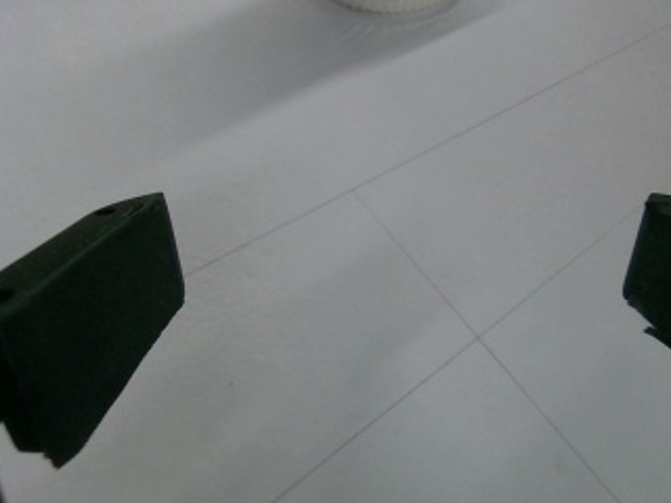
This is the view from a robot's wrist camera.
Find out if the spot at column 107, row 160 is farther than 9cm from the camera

yes

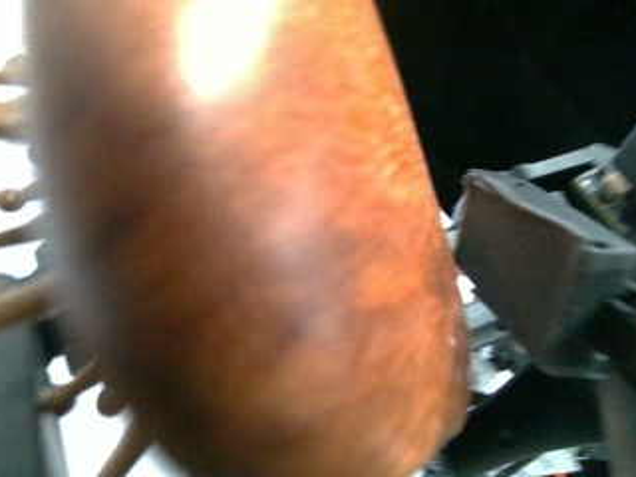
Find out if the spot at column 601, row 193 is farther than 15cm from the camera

yes

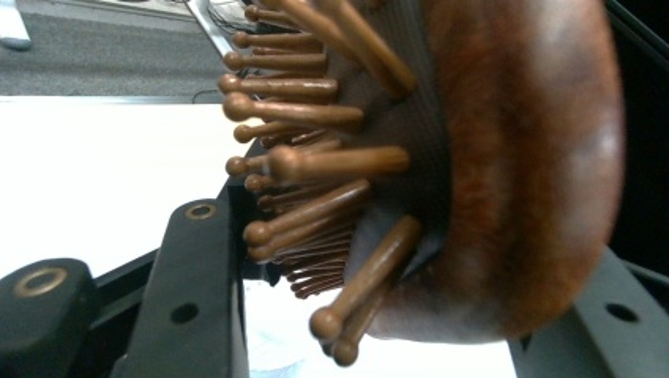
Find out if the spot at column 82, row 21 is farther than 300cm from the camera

no

